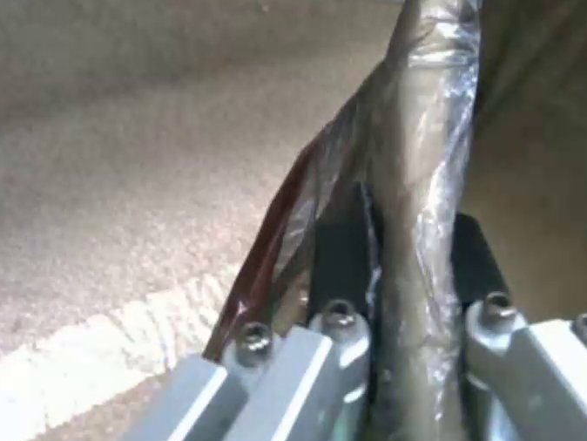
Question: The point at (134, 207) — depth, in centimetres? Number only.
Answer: 27.8

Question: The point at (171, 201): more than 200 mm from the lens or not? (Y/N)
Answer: Y

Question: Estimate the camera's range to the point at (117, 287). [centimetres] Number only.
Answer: 25.9

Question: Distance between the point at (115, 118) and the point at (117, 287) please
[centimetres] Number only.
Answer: 8.9

